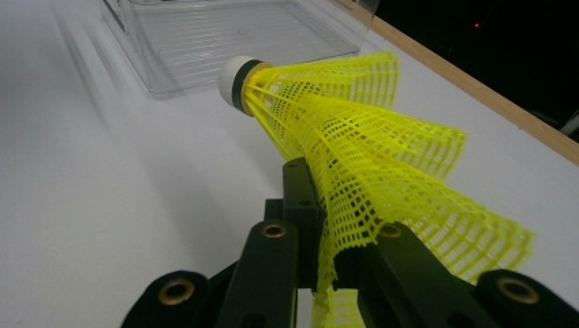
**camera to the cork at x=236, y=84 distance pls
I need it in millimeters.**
About 137 millimeters.

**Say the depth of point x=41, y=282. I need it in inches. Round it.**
About 6 inches.

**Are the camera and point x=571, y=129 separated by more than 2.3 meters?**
No.

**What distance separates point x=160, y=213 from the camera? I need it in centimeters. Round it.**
About 18 centimeters.

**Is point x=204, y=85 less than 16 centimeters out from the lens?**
No.

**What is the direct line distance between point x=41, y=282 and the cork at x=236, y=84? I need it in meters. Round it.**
About 0.14 meters.

